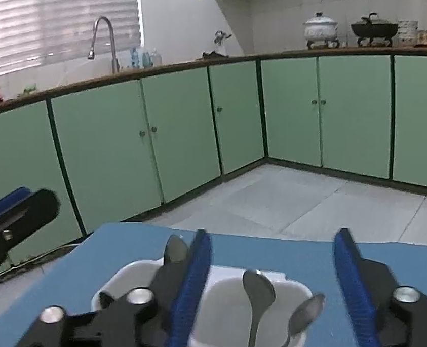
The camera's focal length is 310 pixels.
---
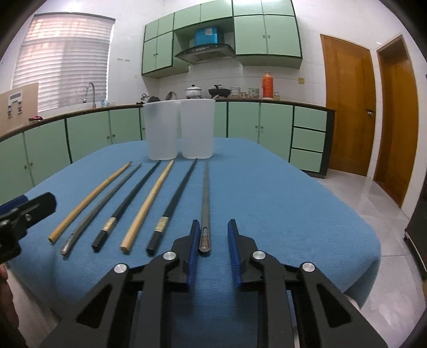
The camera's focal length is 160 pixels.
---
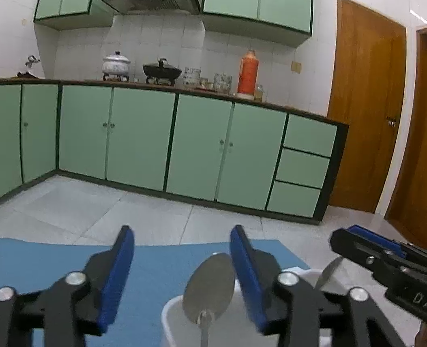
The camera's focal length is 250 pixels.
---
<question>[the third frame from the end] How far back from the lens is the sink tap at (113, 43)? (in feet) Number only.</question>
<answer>5.7</answer>
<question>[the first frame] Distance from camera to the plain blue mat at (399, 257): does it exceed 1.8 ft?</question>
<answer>no</answer>
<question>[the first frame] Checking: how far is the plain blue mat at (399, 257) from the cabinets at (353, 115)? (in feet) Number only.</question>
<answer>4.7</answer>
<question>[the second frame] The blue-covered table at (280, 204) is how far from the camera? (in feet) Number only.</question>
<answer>0.6</answer>
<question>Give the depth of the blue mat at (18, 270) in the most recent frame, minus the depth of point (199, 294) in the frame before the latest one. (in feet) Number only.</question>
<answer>0.5</answer>
